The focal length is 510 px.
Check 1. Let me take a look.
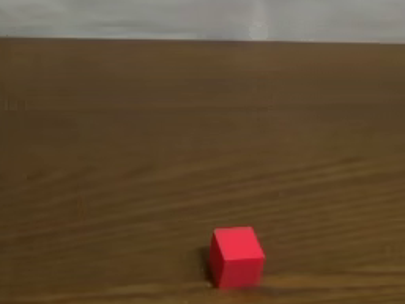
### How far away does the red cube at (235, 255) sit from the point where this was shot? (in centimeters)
Looks like 32.0 cm.

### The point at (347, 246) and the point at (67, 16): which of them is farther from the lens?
the point at (67, 16)

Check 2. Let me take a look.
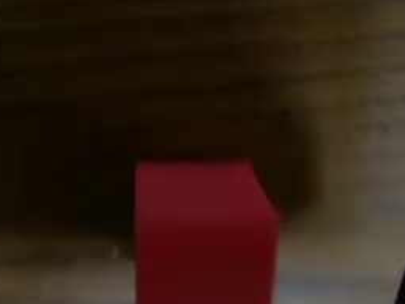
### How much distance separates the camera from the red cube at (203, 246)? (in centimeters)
9.4 cm or so.

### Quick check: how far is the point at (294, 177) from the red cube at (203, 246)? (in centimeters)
They're about 3.7 cm apart.

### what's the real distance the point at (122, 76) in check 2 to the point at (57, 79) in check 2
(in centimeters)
Roughly 1.4 cm.

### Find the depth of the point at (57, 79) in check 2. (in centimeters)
It's roughly 10.7 cm from the lens.

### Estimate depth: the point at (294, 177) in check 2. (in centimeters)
The depth is 12.2 cm.

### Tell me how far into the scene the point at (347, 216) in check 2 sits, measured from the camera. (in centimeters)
The camera is 12.8 cm from the point at (347, 216) in check 2.

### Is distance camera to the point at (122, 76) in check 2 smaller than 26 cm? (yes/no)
Yes.

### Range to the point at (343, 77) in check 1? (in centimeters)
It's about 61.3 cm away.

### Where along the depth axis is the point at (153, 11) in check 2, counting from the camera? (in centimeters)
The camera is 10.5 cm from the point at (153, 11) in check 2.

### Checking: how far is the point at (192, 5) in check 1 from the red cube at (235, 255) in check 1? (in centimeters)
The distance is about 39.4 cm.

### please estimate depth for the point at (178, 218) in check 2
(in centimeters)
Maybe 9.4 cm.

